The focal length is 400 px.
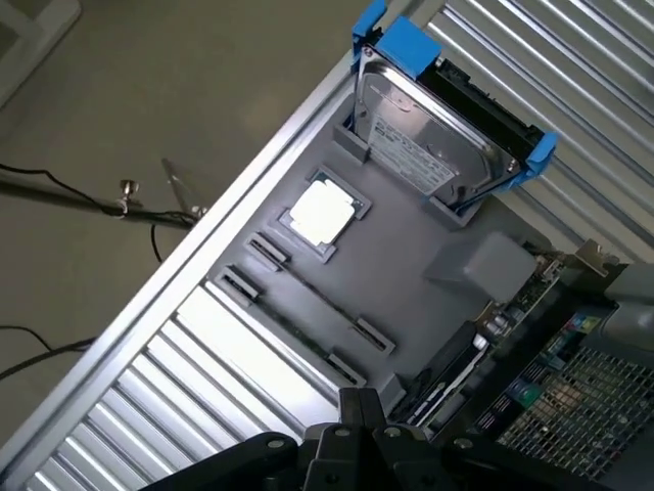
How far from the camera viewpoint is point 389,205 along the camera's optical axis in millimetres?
340

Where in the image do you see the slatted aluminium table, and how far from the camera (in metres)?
(236,358), 0.348 metres

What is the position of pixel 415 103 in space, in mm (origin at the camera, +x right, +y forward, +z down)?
(45, 202, -74)

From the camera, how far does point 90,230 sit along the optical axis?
47.09 inches

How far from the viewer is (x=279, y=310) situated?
340 millimetres

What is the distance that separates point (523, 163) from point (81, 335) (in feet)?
4.310

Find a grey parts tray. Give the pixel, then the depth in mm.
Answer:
(409, 267), 337 mm

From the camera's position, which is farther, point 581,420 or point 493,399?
point 493,399

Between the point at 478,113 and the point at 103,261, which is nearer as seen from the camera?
the point at 478,113

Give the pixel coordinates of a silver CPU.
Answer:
(321, 213)

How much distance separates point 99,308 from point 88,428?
0.947m

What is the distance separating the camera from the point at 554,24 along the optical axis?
1.155 ft

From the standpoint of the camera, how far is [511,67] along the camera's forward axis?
1.154 ft

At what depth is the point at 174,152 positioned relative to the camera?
1.211 meters

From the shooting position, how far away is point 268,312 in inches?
12.93

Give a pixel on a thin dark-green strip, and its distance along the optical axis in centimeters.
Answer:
[299,335], 33.4 centimeters

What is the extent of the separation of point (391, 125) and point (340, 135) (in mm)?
79

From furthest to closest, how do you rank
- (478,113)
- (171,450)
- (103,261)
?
(103,261) → (171,450) → (478,113)

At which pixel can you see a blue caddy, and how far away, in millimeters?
(434, 127), 208 millimeters

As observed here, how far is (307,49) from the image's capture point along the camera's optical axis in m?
1.207

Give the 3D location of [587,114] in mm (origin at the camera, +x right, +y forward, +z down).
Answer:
(227, 346, -118)

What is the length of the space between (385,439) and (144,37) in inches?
57.56
